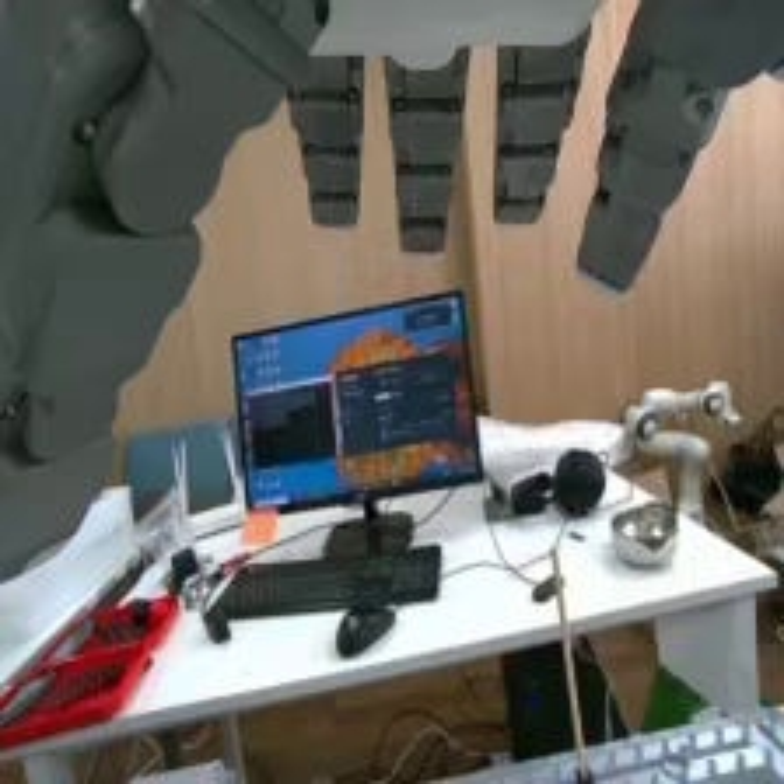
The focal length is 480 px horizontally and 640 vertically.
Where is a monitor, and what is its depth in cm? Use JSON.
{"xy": [362, 407], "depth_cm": 109.2}
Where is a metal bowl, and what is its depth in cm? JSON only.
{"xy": [642, 537], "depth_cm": 82.0}
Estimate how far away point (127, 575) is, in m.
1.26
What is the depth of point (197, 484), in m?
2.51
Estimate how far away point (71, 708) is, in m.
0.70
